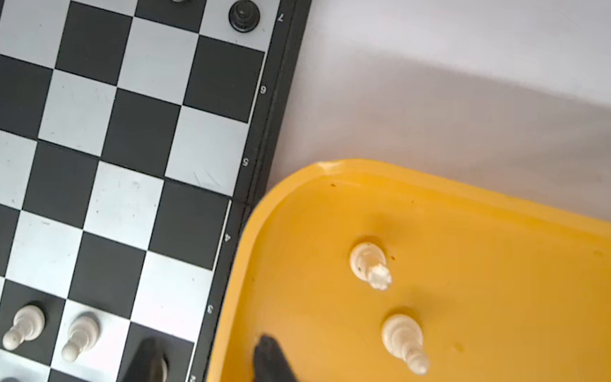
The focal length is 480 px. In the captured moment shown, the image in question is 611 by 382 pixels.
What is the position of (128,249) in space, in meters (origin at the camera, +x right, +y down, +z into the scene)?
(-0.092, 0.028, 0.243)

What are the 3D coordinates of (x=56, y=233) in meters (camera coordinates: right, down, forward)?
(-0.131, 0.022, 0.237)

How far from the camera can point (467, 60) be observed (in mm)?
265

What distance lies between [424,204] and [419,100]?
2.00 inches

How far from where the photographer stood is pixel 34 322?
0.24m

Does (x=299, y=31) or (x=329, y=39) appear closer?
(x=299, y=31)

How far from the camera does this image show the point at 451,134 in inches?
10.64

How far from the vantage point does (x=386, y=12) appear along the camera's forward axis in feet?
0.84

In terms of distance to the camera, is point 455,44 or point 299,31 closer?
point 299,31

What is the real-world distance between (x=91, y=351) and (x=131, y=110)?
12.1cm

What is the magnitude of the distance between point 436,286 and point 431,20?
0.13 meters

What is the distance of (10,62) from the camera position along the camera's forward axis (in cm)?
21.9

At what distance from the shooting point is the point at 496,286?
0.924 feet

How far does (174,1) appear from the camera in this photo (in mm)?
219

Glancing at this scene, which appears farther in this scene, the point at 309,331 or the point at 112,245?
the point at 309,331

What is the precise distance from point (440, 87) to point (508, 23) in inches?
1.81

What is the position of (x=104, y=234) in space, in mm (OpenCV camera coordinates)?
(-105, 21, 240)

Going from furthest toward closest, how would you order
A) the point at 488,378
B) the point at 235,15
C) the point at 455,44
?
the point at 488,378 > the point at 455,44 > the point at 235,15

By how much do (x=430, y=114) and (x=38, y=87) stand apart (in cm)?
20.8

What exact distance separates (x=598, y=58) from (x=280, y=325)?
209 mm

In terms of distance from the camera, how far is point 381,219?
0.27 meters

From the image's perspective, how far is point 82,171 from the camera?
0.765 ft

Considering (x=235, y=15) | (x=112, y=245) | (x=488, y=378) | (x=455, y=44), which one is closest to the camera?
(x=235, y=15)
